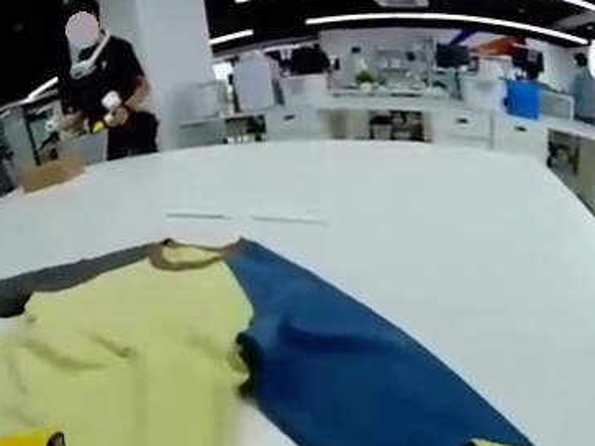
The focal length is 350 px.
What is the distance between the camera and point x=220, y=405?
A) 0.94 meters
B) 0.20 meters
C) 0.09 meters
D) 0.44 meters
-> B) 0.20 meters
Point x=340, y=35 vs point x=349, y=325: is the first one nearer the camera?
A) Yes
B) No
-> B) No
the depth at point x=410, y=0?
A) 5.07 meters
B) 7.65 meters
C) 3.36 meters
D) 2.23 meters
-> A) 5.07 meters
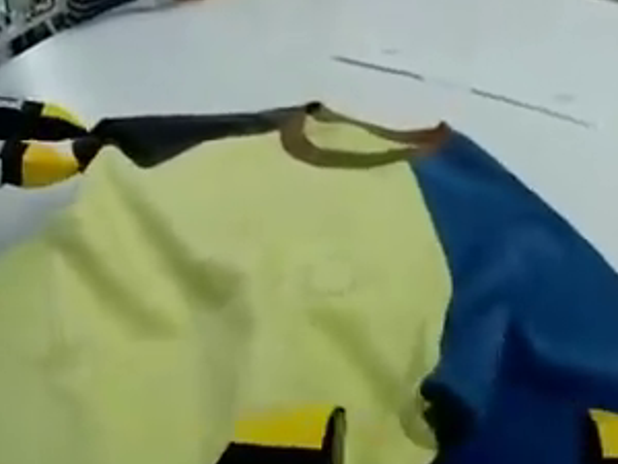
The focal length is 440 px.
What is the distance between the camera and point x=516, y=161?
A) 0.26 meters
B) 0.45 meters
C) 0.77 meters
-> A) 0.26 meters
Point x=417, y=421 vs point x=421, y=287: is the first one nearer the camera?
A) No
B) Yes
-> B) Yes
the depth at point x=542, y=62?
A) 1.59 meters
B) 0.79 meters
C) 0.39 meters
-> C) 0.39 meters
